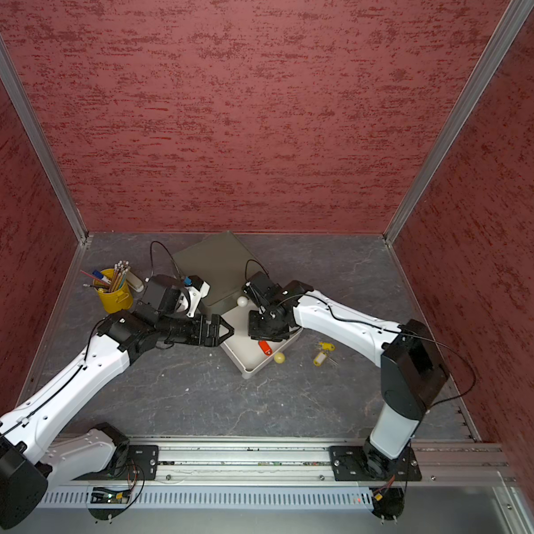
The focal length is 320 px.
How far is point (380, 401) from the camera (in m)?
0.856
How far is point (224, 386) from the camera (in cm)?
87.5
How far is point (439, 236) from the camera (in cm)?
100.3
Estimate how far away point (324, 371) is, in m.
0.900
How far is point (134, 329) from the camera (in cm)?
53.3
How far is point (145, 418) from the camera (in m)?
0.820
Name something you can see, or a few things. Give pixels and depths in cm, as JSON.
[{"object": "pencils in cup", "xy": [112, 284], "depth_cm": 93.7}]
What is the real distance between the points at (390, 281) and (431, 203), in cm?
28.1
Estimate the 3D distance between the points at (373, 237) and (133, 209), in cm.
91.1
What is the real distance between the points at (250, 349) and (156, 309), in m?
0.379
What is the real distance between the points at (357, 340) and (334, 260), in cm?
68.1
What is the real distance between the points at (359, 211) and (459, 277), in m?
0.396
